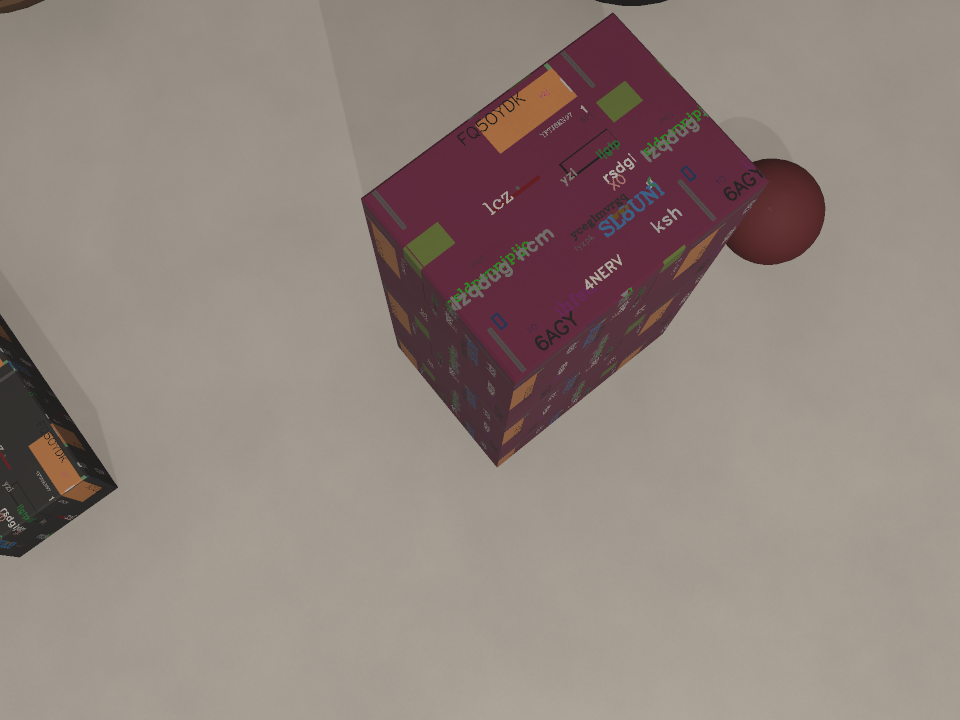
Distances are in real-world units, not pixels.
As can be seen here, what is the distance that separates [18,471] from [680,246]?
25.7cm

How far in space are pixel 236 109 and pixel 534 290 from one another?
240 millimetres

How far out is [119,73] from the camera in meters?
0.467

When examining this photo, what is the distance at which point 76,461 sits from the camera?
392mm

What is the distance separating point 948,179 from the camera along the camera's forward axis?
46.1 cm

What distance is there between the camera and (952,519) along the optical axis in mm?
427

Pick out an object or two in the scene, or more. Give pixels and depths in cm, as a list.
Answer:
- box (555, 234): 28.1 cm

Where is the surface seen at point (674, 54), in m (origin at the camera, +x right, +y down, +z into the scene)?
(0.086, -0.135, 0.473)

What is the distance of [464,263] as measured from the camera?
0.916 ft

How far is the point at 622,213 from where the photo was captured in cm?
28.3

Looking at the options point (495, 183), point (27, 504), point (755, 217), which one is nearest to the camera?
point (495, 183)

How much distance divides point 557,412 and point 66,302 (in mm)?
209

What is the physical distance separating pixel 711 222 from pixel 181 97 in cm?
27.6

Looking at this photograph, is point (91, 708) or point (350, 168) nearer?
point (91, 708)

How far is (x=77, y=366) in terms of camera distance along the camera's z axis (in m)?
0.437

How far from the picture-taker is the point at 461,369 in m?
0.334

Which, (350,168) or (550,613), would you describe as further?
(350,168)

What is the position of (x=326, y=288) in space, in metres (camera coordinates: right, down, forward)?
(-0.064, -0.030, 0.446)
